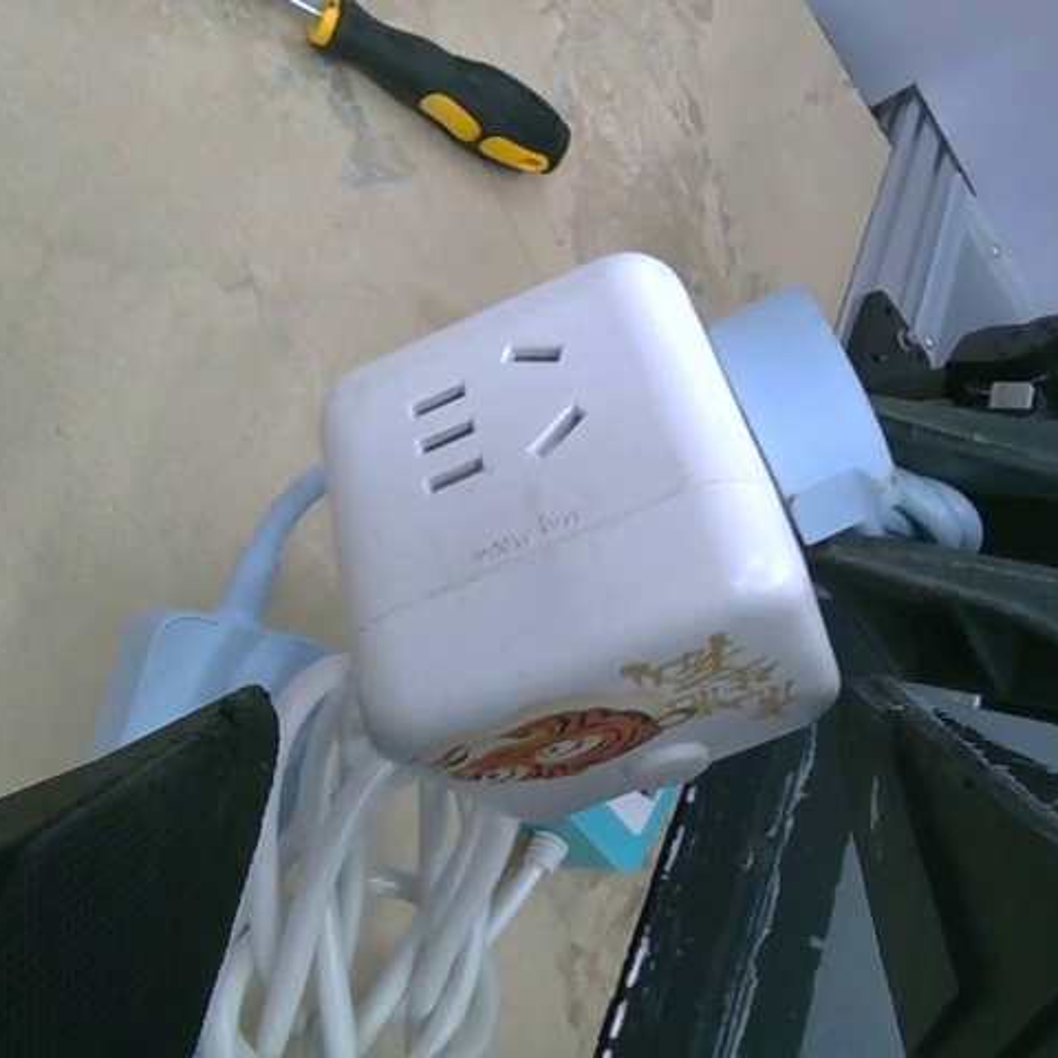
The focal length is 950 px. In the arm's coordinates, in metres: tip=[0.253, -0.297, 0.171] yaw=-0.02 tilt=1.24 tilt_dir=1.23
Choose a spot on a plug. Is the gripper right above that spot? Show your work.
Plug: pixel (589, 633)
Going straight down, the gripper lands at: (569, 692)
Offset right in the picture ≈ -0.019 m (measured parallel to the ground, though from here the point appears right of the landing spot)
Offset up in the picture ≈ 0.004 m
Picture right, in the arm's axes = (cos(yaw), sin(yaw)) = (cos(-0.02), sin(-0.02)) = (1.000, -0.020)
Picture up, in the arm's axes = (-sin(yaw), cos(yaw)) = (0.020, 1.000)
Move = offset right * picture right + offset up * picture up = -0.019 * (1.000, -0.020) + 0.004 * (0.020, 1.000) = (-0.019, 0.004) m
Target = tip + move = (0.253, -0.297) + (-0.019, 0.004) = (0.234, -0.293) m
Distance to move = sqrt((-0.019)^2 + 0.004^2) = 0.019 m
Lined up (within 0.02 m)? 0.019 < 0.02, so yes
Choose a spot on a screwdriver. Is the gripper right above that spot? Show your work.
Screwdriver: pixel (486, 109)
Going straight down, the gripper lands at: (569, 692)
Offset right in the picture ≈ 0.065 m (measured parallel to the ground, though from here the point appears left of the landing spot)
Offset up in the picture ≈ 0.224 m
Picture right, in the arm's axes = (cos(yaw), sin(yaw)) = (cos(-0.02), sin(-0.02)) = (1.000, -0.020)
Picture up, in the arm's axes = (-sin(yaw), cos(yaw)) = (0.020, 1.000)
Move = offset right * picture right + offset up * picture up = 0.065 * (1.000, -0.020) + 0.224 * (0.020, 1.000) = (0.069, 0.223) m
Target = tip + move = (0.253, -0.297) + (0.069, 0.223) = (0.322, -0.074) m
Distance to move = sqrt(0.069^2 + 0.223^2) = 0.233 m
Lined up (within 0.02 m)? 0.233 >= 0.02, so no
